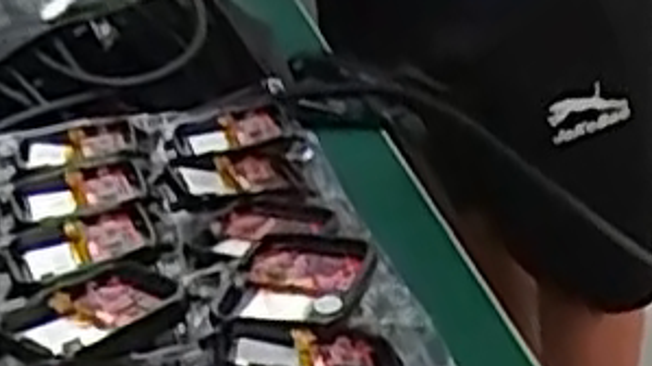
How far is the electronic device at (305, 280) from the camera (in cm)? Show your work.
Edges: (231, 277), (368, 285)
True size ≈ 3.7 cm
Size in pixels = √((368 − 231)² + (285 − 277)²) = 137 px
Focal length ≈ 1240 px
Depth = focal length × true size / size in pixels = 1240 × 3.7 / 137 = 33.5 cm
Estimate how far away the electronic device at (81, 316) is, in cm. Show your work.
Edges: (3, 350), (176, 282)
True size ≈ 4.9 cm
Size in pixels = √((176 − 3)² + (350 − 282)²) = 186 px
Depth = focal length × true size / size in pixels = 1240 × 4.9 / 186 = 32.7 cm
